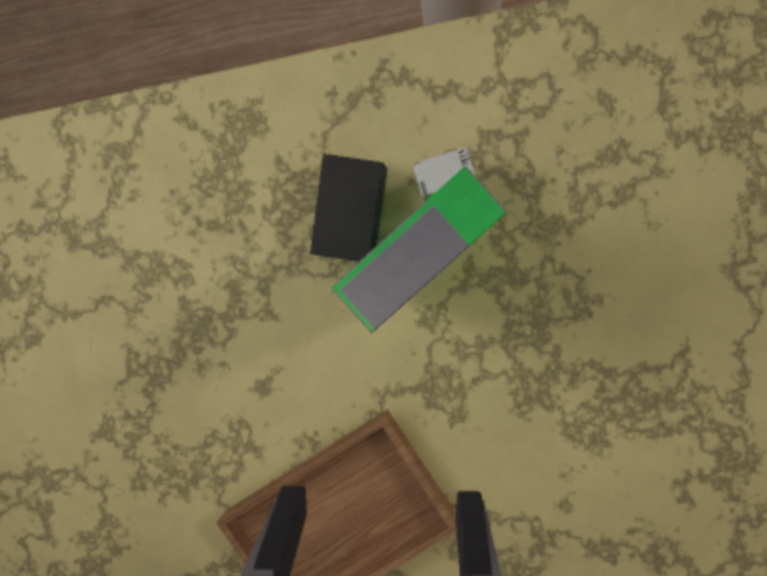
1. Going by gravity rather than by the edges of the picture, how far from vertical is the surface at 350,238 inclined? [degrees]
About 90 degrees
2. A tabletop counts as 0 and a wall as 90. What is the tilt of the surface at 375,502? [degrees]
About 0 degrees
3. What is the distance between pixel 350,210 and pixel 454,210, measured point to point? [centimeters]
About 16 cm
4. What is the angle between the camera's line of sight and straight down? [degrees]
About 8 degrees
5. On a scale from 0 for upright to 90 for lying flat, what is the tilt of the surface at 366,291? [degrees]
About 90 degrees
